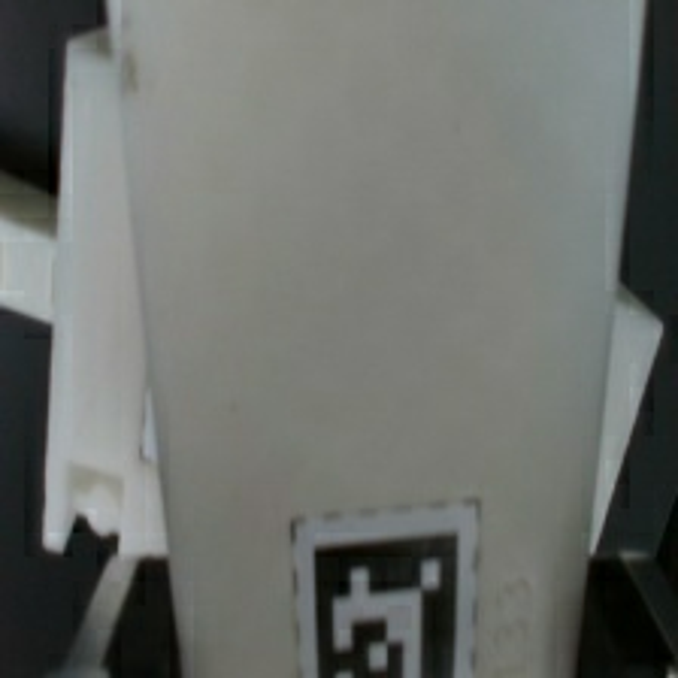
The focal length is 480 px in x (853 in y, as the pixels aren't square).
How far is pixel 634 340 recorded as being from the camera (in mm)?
111
